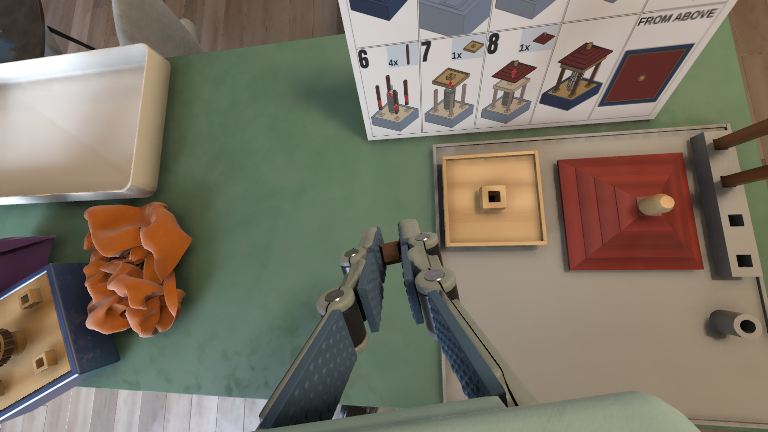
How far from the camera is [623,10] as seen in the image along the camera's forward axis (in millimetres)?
298

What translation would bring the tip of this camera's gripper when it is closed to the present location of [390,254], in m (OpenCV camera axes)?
(-0.001, 0.000, -0.009)

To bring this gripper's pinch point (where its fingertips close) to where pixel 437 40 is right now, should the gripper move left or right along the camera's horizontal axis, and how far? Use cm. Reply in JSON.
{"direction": "right", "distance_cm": 6.0}

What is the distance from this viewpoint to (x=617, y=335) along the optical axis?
359 mm

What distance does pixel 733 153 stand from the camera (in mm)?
352

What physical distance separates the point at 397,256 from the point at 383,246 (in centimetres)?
1.0

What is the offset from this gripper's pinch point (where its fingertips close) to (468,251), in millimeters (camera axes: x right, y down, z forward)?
(119, 30, 233)

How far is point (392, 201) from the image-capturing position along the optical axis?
43.8cm

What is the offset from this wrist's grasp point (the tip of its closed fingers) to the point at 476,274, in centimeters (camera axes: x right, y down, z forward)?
(12.9, 6.2, 22.6)

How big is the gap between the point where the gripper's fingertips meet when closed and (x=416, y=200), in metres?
0.271

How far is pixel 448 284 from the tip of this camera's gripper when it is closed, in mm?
70

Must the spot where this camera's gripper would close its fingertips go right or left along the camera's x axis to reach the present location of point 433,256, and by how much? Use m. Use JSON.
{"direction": "right", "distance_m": 0.020}

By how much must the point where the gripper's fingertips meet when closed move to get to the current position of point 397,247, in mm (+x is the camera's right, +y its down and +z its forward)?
(3, -4, -9)

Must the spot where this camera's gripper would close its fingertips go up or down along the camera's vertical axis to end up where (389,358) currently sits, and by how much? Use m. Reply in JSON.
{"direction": "down", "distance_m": 0.188}

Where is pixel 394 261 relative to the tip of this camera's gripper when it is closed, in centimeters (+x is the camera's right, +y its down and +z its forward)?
(0.1, 0.4, -0.9)

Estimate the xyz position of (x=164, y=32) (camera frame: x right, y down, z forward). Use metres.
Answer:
(-0.685, -0.572, 0.851)

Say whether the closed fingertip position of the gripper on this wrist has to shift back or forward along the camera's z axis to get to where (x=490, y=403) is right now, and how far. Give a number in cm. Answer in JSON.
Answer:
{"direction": "back", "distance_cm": 12.3}

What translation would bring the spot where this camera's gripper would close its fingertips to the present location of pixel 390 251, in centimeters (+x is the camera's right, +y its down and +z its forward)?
(-0.1, -0.2, -0.9)
